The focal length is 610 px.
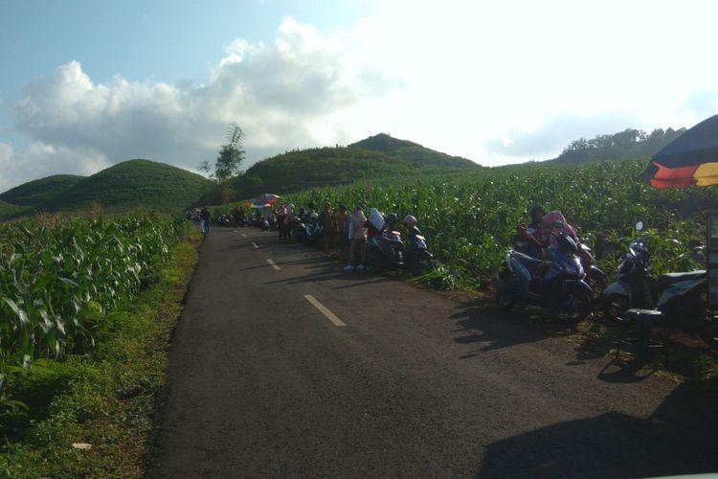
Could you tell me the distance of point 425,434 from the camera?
5051 millimetres

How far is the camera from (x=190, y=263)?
2123 cm

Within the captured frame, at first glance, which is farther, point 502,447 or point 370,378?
point 370,378

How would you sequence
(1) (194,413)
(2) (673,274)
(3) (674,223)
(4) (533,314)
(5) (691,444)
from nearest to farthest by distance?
(5) (691,444) < (1) (194,413) < (2) (673,274) < (4) (533,314) < (3) (674,223)

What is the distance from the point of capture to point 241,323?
10.1 metres

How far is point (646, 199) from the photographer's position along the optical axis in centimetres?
1822

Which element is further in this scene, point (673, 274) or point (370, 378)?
point (673, 274)

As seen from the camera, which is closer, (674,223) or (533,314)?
(533,314)

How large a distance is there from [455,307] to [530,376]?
4539 mm

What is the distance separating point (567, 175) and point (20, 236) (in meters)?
18.8

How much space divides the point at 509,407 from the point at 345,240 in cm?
1568

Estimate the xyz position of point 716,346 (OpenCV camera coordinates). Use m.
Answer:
(4.37, 1.31, 7.51)

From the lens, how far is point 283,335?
29.6 ft

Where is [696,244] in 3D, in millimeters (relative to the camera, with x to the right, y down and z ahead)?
(5837, 91, 10625)

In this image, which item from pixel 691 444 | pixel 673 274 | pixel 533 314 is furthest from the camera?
pixel 533 314

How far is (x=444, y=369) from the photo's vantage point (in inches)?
275

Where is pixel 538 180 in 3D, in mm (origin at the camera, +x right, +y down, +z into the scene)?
(6639, -2177, 22719)

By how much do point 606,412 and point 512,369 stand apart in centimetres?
152

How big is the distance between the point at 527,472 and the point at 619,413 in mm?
1656

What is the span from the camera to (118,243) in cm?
1184

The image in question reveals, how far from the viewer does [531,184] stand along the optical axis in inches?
887

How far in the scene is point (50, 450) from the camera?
506 cm

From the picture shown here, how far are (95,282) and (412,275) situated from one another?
8324mm
